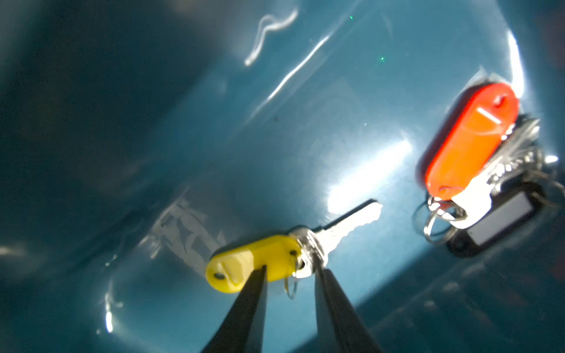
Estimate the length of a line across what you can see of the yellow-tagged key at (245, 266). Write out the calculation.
Real size ~ 4.8 cm
Opposite edges: (206, 278), (301, 250)
Size in the image = sqrt((301 - 206)**2 + (278 - 250)**2) = 99 px
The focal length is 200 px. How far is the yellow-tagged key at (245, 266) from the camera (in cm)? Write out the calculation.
Distance from the camera = focal length * real size / size in the image = 200 * 4.8 / 99 = 9.7 cm
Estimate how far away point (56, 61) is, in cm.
7.0
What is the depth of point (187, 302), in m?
0.10
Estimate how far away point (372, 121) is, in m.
0.08
